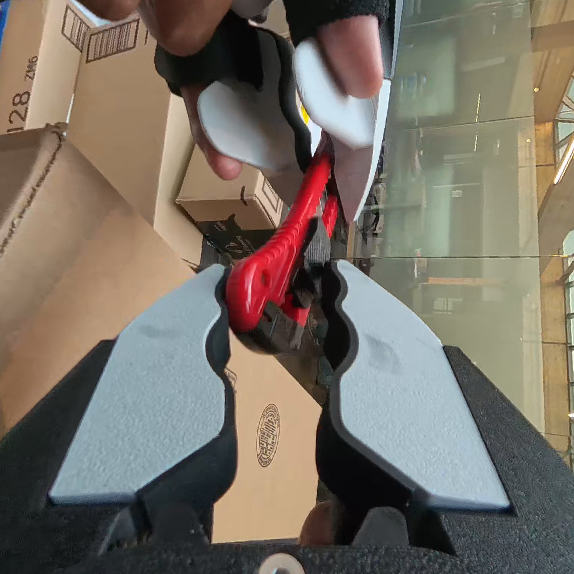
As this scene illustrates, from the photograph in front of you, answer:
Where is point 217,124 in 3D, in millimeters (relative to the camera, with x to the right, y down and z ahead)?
(-26, -60, 152)

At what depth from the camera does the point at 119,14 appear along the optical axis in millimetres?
113

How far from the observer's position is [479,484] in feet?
0.21

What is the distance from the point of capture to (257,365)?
0.32 metres

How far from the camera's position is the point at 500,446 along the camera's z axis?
71mm

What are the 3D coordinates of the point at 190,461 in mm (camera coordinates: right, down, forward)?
(-16, 29, 66)

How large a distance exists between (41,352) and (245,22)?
144mm

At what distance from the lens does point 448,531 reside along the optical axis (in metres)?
0.06

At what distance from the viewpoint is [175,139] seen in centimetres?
41.6

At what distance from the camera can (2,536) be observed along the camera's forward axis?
2.18 inches

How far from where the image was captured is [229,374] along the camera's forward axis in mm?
274

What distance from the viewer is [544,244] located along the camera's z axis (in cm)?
233.9

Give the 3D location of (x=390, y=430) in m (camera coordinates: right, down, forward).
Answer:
(0.019, 0.026, 0.073)
